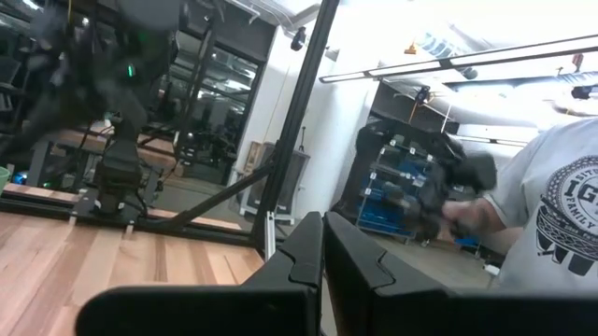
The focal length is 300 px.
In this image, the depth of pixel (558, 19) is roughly 2.51 meters.
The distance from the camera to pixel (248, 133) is 4.47 meters.
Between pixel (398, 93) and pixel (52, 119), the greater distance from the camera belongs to pixel (398, 93).
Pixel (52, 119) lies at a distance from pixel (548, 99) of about 4.47 meters.
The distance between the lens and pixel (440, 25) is 3.07 meters.
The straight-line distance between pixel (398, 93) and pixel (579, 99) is 2.23 meters.
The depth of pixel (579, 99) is 3.19 meters.
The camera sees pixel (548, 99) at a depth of 3.44 meters.
